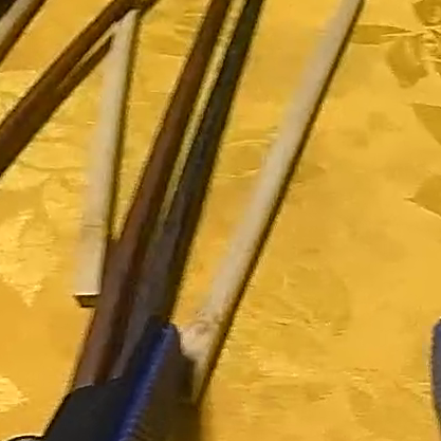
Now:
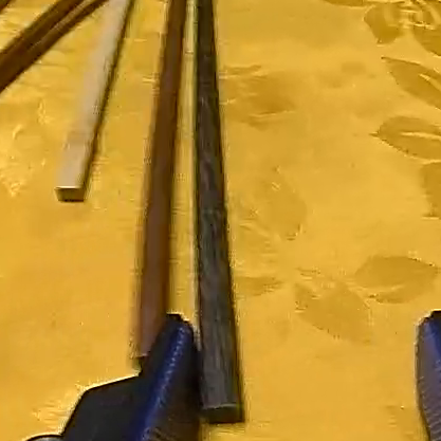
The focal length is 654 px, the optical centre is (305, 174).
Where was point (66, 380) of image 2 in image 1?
out of view
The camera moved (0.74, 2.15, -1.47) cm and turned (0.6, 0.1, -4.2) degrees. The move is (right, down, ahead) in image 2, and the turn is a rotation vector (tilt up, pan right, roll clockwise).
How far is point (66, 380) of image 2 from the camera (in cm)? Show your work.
In image 1: out of view, so can't triangulate
Depth ≈ 12.3 cm
